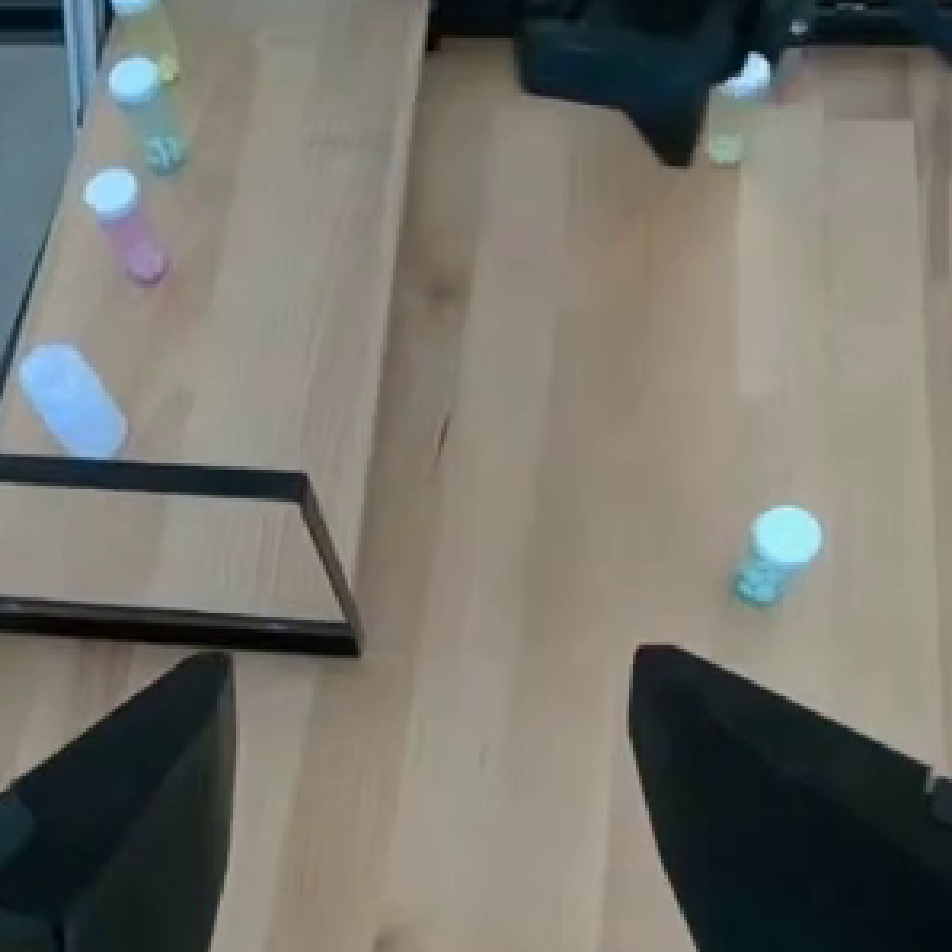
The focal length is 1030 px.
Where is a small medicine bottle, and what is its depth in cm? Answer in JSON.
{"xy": [135, 75], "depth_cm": 53.3}
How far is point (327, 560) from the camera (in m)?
0.39
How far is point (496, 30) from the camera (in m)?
0.66
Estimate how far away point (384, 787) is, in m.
0.48
